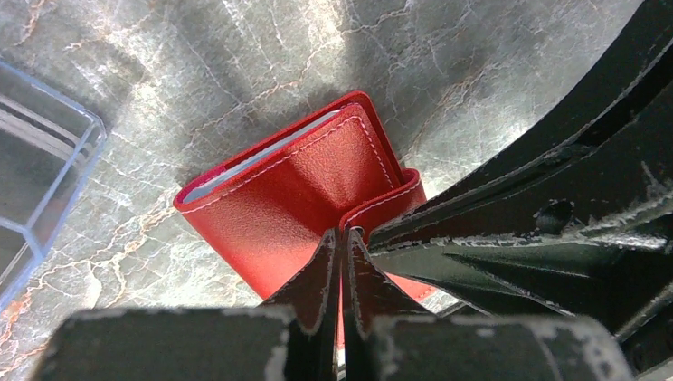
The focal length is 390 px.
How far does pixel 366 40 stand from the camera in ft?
0.442

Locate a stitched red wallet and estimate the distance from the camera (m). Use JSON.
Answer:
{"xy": [293, 198], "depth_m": 0.145}

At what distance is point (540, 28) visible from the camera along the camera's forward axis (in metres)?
0.149

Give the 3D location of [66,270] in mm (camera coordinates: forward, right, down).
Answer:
(151, -103, 30)

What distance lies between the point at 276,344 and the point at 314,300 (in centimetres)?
5.1

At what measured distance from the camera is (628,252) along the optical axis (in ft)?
0.314

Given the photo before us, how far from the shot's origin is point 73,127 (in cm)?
12.4

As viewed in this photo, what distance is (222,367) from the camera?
31 millimetres

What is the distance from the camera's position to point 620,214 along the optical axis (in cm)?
6.9

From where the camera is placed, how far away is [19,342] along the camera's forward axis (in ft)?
0.531

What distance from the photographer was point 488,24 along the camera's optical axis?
0.143 metres

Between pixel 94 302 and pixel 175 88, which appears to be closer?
pixel 175 88

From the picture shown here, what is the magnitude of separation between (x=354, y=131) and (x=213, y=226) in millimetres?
60

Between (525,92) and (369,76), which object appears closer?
(369,76)

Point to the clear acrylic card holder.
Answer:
(22, 153)

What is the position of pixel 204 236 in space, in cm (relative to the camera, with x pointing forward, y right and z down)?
(14.4, -4.8, 1.7)

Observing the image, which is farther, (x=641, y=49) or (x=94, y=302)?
(x=94, y=302)
